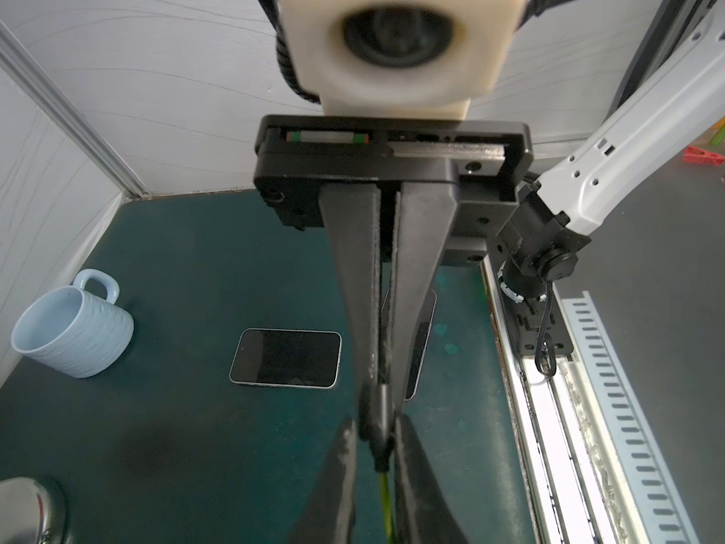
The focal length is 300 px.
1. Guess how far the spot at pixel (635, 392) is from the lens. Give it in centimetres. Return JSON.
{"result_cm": 33.9}
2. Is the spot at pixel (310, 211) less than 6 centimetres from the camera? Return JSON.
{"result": false}
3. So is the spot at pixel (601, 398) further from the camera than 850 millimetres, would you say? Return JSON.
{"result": false}
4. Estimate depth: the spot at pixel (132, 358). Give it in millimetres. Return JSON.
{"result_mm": 465}
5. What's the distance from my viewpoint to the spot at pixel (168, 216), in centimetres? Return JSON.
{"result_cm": 62.6}
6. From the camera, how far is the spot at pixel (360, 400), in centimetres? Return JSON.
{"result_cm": 9.7}
